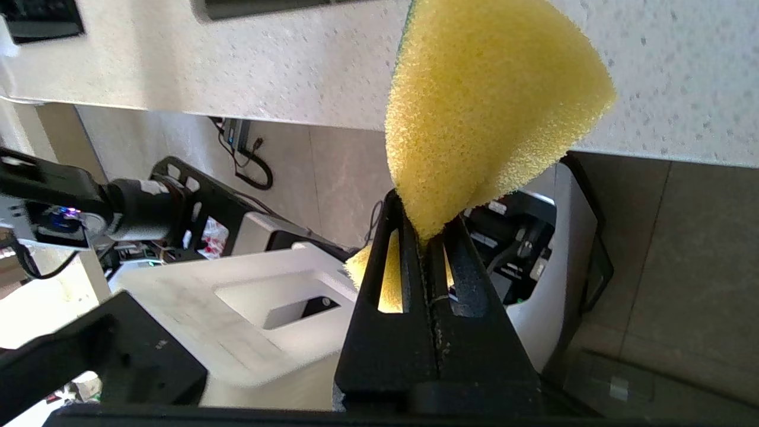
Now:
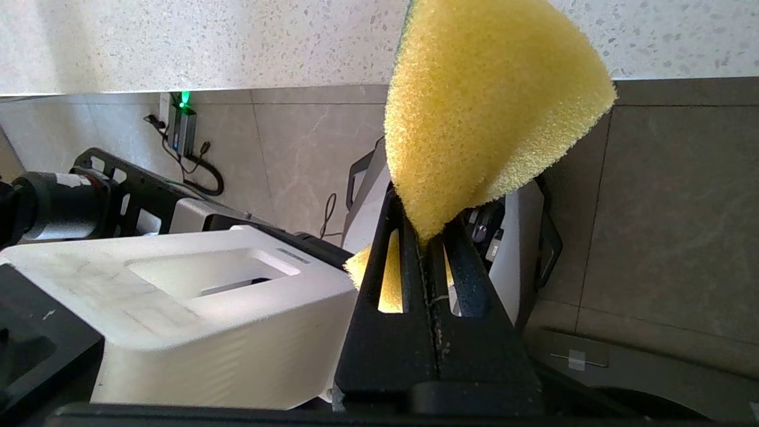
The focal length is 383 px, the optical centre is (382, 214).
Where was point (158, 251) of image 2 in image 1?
[238, 274]
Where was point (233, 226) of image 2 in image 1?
[296, 243]
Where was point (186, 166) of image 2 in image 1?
[239, 160]
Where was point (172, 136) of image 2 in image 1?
[228, 131]
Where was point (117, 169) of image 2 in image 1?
[190, 178]
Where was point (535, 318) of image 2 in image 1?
[577, 341]
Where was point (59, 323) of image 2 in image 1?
[170, 353]
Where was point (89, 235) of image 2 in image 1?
[164, 238]
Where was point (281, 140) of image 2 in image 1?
[330, 142]
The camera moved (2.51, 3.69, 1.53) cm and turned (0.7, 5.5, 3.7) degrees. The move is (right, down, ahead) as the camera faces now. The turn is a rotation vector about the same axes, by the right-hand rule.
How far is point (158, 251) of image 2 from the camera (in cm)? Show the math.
In image 1: (238, 274)
Lens distortion: small
Corrected for the turn = (238, 274) rotated by (-0.7, -5.5, -3.7) degrees = (199, 292)
Disparity in x = 199 − 158 = 41 px
Pixels from centre = 199 − 382 = -183 px
Depth = (focal length × move right − pixels from centre × move ahead) / disparity = (383 × 2.51 − (-183) × 1.53) / 41 = (961.33 − (-279.99)) / 41 = 1241.32 / 41 = 30.3 cm
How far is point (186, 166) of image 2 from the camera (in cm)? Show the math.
In image 1: (239, 160)
Lens distortion: small
Corrected for the turn = (239, 160) rotated by (-0.7, -5.5, -3.7) degrees = (192, 174)
Disparity in y = 174 − 166 = 8 px, too small to triangulate
Depth by eye ≈ 178.0 cm
